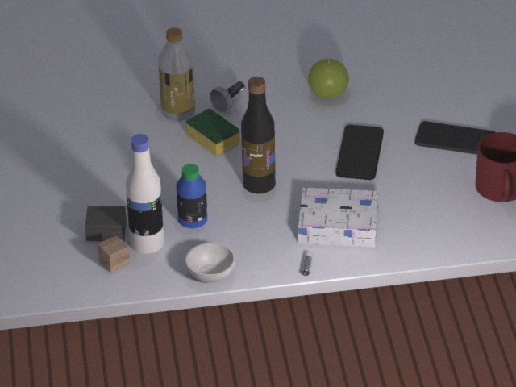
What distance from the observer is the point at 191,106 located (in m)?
3.73

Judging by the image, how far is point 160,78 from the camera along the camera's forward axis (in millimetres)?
3703

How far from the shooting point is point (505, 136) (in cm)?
355.3

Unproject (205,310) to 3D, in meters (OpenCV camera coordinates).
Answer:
(-0.117, 0.259, 4.373)

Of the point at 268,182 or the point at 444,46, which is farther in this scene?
the point at 444,46

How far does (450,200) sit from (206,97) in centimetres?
54.7

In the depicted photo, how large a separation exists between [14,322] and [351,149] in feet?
2.39

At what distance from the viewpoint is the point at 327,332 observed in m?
4.31

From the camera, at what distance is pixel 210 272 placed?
133.84 inches

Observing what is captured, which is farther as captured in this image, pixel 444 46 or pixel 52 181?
pixel 444 46

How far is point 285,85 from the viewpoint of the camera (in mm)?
3819

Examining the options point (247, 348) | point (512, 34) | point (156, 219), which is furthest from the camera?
point (247, 348)

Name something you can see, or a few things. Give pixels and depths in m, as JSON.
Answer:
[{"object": "bottle", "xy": [258, 141], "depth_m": 3.491}]

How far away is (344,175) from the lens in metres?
3.59

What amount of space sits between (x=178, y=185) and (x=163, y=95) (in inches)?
12.32

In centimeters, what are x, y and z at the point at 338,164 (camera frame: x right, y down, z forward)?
(14.7, -5.4, 361.7)

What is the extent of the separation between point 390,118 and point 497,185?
1.006 feet

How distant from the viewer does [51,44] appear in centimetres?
393.9
